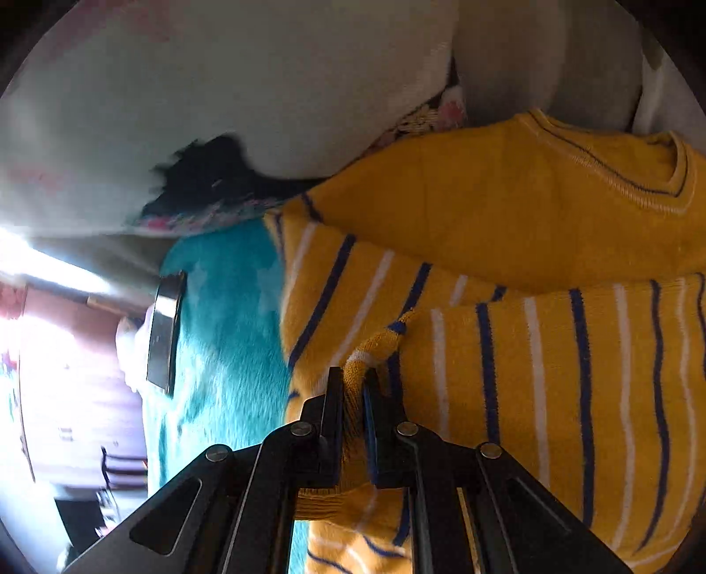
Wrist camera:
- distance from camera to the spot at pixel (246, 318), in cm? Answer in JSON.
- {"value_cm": 18.2}
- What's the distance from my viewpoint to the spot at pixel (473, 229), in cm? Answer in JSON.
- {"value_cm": 11.8}
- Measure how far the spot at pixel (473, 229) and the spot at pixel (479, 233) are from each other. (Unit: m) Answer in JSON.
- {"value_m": 0.004}
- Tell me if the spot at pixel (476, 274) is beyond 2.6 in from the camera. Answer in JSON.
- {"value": true}
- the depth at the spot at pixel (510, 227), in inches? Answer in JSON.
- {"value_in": 4.4}
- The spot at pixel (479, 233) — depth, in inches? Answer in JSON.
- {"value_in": 4.6}
